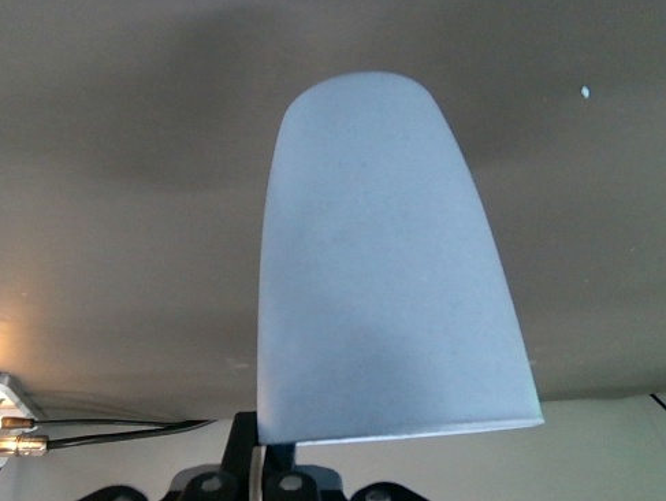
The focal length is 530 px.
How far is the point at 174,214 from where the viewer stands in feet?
1.164

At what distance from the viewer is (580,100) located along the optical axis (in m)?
0.301

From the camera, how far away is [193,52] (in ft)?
0.844

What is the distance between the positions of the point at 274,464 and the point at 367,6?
20.4cm

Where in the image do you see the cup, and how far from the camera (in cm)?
(384, 286), 14.1 cm

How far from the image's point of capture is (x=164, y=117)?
288mm

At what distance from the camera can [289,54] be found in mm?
263

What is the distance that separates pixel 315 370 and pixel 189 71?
0.192 metres

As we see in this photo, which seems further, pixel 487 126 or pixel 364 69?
pixel 487 126

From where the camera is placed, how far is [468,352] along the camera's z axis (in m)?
0.130

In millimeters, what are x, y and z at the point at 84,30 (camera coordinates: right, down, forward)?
(-117, -103, 243)

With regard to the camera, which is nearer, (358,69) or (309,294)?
(309,294)

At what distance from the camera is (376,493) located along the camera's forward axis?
111mm

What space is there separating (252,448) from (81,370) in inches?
19.53

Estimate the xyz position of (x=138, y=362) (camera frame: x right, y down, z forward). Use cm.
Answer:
(-20.7, 11.9, 54.9)

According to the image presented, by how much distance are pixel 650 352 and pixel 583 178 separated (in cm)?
36.2

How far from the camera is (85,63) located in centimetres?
25.6

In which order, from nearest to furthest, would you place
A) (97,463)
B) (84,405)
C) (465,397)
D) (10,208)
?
1. (465,397)
2. (10,208)
3. (84,405)
4. (97,463)
